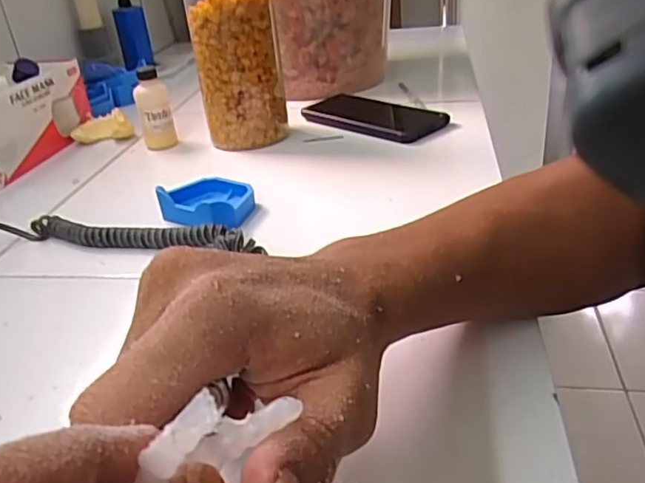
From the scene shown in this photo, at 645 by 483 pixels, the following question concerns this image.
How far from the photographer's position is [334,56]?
0.762 meters

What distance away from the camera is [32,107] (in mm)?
643

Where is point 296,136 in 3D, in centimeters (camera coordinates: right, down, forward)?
(-2.9, -11.7, 66.3)

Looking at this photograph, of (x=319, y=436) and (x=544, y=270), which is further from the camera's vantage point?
(x=544, y=270)

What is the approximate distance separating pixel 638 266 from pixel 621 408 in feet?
3.821

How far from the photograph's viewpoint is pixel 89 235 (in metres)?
0.466

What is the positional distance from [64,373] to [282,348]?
0.666ft

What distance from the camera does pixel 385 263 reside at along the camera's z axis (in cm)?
26.0

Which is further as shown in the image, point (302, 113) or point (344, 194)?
point (302, 113)

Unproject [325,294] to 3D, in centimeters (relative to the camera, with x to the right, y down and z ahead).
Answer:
(0.1, 2.0, 21.7)

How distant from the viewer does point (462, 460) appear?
10.35 inches

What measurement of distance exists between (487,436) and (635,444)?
1270 mm

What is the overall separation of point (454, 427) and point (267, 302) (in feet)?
0.453

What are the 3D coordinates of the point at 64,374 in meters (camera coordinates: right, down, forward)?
(-0.148, 0.076, 0.335)

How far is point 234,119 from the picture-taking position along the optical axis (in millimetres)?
618

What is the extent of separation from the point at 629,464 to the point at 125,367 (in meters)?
1.421

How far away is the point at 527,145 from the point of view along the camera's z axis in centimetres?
163.9

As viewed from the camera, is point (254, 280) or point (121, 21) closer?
point (254, 280)

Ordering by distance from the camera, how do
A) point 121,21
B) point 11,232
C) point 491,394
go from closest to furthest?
1. point 491,394
2. point 11,232
3. point 121,21

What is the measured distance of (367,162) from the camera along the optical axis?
0.587 meters

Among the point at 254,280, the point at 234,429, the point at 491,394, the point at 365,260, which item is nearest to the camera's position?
the point at 234,429

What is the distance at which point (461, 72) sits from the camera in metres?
0.919

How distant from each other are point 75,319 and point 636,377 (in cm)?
133.6
